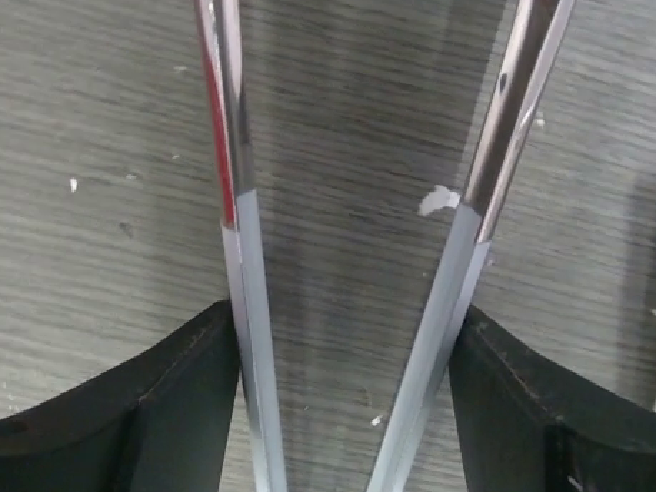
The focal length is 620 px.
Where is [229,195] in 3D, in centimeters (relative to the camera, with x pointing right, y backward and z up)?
(-2.2, -13.9, 1.1)

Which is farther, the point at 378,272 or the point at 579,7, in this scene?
the point at 378,272

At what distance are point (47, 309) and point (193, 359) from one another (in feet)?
0.21

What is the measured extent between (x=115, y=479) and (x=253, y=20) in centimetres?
9.1

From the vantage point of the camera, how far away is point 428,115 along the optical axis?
0.13 meters

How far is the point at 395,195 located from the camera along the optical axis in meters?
0.14

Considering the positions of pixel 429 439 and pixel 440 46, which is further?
pixel 429 439

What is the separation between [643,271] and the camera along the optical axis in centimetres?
14.3

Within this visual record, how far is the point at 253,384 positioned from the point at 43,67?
3.42 inches

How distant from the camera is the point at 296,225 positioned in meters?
0.14

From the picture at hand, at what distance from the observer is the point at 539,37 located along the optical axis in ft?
0.40

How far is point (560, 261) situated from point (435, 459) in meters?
0.07

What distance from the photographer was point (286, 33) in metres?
0.13

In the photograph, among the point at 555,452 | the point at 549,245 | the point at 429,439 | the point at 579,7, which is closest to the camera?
the point at 555,452

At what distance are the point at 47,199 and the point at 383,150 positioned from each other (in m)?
0.08

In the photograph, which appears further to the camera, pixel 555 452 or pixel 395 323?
pixel 395 323

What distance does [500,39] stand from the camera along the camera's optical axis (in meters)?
0.12

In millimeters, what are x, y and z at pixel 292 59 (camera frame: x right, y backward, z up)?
(-7, -128, 39)

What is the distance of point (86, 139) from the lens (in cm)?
13.7

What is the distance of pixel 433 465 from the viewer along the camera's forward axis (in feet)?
0.55

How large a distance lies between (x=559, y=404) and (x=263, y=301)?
81 mm

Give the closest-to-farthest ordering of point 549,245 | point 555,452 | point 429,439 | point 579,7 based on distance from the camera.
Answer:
point 555,452 < point 579,7 < point 549,245 < point 429,439

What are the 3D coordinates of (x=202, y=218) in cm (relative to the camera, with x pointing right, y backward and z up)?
(-2.9, -14.3, 0.6)
